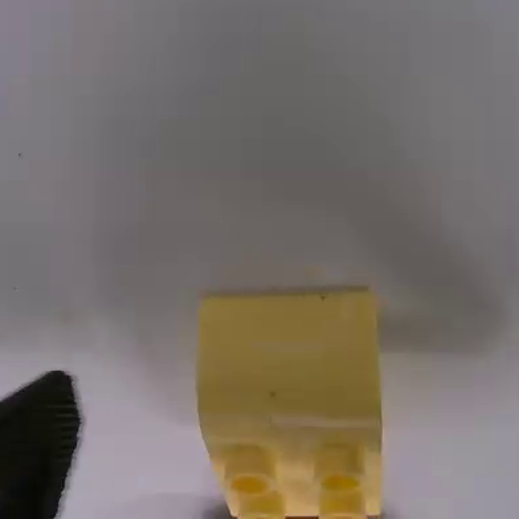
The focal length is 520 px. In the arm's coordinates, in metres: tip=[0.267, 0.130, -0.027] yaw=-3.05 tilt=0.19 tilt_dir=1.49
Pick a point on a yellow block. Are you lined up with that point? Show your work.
Yellow block: at (287, 383)
Going straight down, the gripper lands at: (309, 397)
Gap right in the picture ≈ -0.004 m
Gap up in the picture ≈ 0.008 m
Picture right, in the arm's axes = (cos(yaw), sin(yaw)) = (cos(-3.05), sin(-3.05)) = (-0.996, -0.091)
Picture up, in the arm's axes = (-sin(yaw), cos(yaw)) = (0.091, -0.996)
Move = gap right × picture right + gap up × picture up = -0.004 × (-0.996, -0.091) + 0.008 × (0.091, -0.996) = (0.005, -0.008) m
Target = tip + move = (0.267, 0.130) + (0.005, -0.008) = (0.272, 0.122) m
Length of the move = √(0.005² + (-0.008)²) = 0.009 m
Lined up (within 0.02 m)? 0.009 < 0.02, so yes
